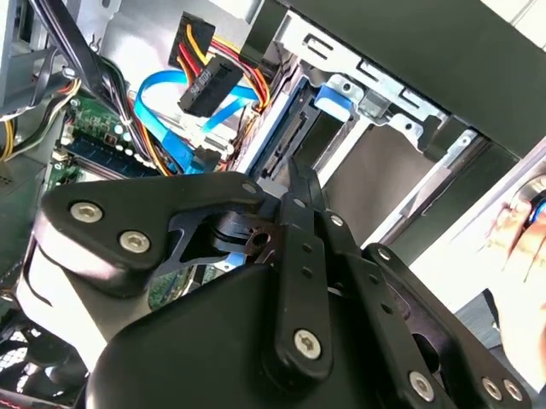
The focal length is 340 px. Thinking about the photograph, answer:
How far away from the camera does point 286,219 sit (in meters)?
0.11

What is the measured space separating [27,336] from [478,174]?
0.41 metres

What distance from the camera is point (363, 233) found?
0.24 metres

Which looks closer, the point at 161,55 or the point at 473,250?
the point at 161,55

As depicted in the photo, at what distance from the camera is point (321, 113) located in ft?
0.53

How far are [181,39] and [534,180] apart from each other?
0.37 metres

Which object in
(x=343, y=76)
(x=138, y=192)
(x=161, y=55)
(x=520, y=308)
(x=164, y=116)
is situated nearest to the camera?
(x=138, y=192)

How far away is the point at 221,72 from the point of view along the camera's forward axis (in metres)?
0.12

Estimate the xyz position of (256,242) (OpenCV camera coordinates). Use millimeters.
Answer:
(-5, 14, 115)

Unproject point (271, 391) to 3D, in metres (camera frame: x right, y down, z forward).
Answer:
(0.000, 0.035, 0.061)

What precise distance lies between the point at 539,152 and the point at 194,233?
37.1cm

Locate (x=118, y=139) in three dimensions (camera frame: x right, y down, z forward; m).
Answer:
(-0.142, -0.058, 0.311)

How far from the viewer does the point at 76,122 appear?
30.8 centimetres

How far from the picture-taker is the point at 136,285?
0.07 metres

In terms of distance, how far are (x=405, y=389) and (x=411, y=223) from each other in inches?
4.58

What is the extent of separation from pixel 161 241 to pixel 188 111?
0.211ft

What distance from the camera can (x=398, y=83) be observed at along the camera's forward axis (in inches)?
5.42

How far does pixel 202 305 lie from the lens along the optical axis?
7.1 cm

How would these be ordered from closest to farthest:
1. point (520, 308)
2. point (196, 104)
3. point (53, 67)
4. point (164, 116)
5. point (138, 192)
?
point (138, 192)
point (196, 104)
point (53, 67)
point (164, 116)
point (520, 308)

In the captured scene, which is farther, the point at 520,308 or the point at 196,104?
the point at 520,308

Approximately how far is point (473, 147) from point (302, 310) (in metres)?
0.12

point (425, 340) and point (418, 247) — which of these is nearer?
point (425, 340)

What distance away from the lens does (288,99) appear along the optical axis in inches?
6.45
